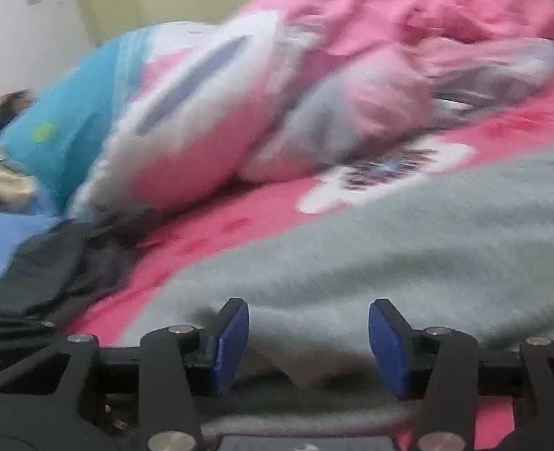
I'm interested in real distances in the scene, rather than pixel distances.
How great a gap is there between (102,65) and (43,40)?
1.29 m

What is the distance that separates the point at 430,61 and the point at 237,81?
328 millimetres

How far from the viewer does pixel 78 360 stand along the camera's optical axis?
80 millimetres

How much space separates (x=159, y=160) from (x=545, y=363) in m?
0.71

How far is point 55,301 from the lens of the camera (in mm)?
518

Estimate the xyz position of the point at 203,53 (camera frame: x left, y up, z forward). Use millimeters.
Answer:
(132, 302, 770)

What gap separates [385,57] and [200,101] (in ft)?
1.00

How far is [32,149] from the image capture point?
2.757 ft

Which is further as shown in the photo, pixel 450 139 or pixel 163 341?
pixel 450 139

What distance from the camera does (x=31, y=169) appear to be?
2.728 ft

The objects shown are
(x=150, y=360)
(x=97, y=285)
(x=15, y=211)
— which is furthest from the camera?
(x=15, y=211)

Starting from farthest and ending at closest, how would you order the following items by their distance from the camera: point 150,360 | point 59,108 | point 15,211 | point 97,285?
point 59,108 > point 15,211 > point 97,285 > point 150,360

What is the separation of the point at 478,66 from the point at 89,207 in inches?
27.41

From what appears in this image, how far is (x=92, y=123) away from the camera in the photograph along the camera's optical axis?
89.8cm

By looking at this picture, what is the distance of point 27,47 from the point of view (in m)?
1.79

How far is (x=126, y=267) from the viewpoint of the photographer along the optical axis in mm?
623

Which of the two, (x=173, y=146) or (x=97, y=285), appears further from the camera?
(x=173, y=146)

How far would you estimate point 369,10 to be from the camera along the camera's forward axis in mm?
820

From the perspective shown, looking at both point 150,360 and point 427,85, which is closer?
point 150,360

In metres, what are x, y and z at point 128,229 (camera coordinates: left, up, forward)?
(0.227, -0.007, 0.677)

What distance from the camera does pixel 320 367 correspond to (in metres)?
0.19

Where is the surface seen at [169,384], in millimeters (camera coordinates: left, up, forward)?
(19, -27, 74)

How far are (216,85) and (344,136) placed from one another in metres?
0.23
